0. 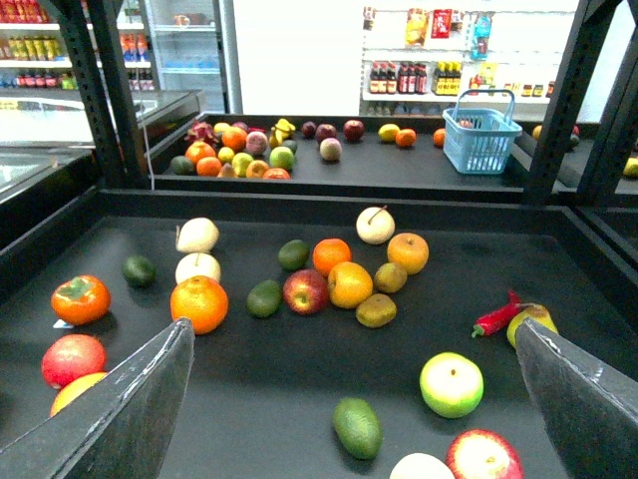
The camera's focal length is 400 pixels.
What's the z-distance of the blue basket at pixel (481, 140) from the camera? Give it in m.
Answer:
1.324 m.
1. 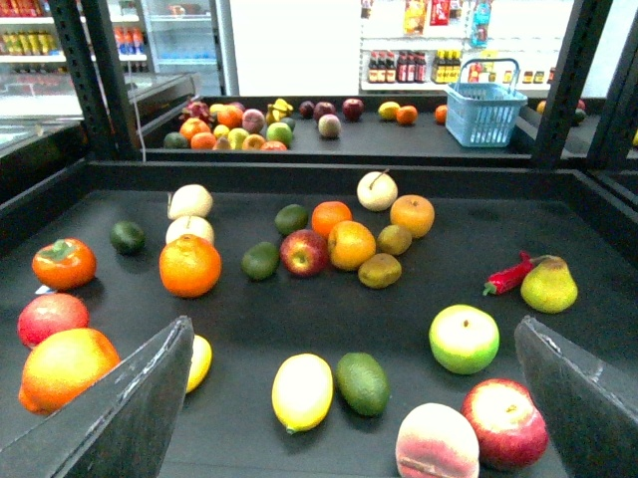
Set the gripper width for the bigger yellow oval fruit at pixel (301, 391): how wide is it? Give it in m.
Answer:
0.071 m.
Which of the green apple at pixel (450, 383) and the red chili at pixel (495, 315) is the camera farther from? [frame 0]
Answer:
The red chili.
